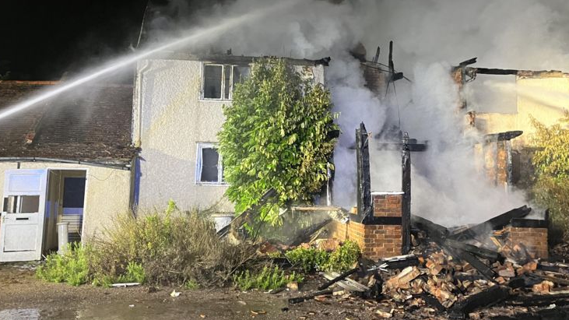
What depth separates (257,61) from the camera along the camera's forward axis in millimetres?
10802

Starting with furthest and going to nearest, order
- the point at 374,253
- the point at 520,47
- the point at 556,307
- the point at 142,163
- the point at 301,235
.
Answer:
the point at 520,47 > the point at 142,163 > the point at 301,235 > the point at 374,253 > the point at 556,307

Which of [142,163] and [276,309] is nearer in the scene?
[276,309]

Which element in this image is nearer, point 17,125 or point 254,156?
point 254,156

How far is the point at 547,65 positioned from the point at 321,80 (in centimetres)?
848

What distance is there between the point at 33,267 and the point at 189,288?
458cm

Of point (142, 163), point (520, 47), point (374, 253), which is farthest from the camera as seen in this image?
point (520, 47)

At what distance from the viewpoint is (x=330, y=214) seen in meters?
8.85

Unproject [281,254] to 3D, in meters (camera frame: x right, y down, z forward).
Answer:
(-0.05, 1.63, 7.38)

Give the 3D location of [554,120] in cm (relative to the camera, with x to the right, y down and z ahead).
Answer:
(804, -118, 1271)

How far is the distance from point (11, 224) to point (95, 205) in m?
1.80

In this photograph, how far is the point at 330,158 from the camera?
9.62m

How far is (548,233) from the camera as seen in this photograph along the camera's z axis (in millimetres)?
8202

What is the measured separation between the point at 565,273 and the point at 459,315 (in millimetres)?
2607

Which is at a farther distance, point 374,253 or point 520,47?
point 520,47

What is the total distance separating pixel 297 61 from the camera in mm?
11246

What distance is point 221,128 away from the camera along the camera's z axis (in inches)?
438

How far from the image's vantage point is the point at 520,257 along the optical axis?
6.82 m

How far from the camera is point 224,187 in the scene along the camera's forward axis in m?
10.9

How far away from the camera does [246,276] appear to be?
21.3 ft

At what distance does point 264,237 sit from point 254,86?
11.7 feet

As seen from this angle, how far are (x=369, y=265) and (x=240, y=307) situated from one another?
2.25 meters

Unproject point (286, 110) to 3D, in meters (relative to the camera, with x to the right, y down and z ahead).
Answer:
(0.05, -1.11, 9.50)
